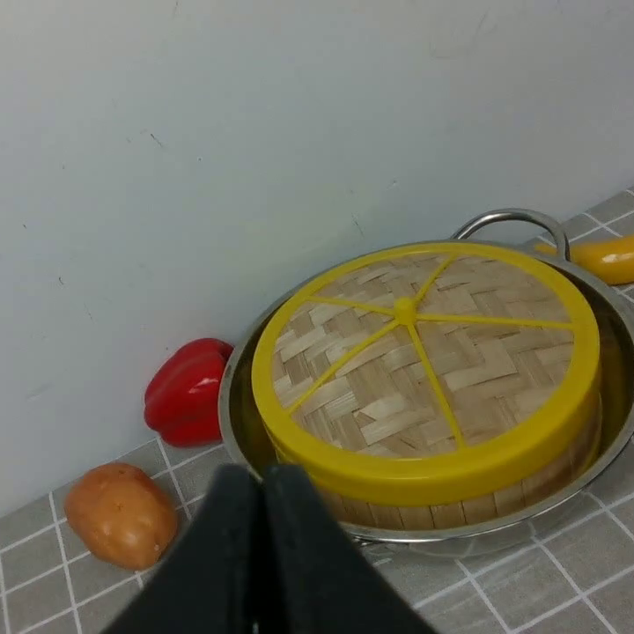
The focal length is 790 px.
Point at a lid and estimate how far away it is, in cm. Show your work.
Location: (424, 371)
Opposite edges: (251, 380), (598, 367)
Size in the image = sqrt((598 - 251)^2 + (380 - 367)^2) = 347 px
Physical size: about 21.0 cm
Depth = focal length * physical size / size in the image = 790 * 21.0 / 347 = 47.8 cm
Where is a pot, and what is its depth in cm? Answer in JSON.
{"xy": [479, 538], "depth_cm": 43.2}
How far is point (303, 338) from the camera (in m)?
0.532
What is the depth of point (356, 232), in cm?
63.6
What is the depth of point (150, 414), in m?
0.606
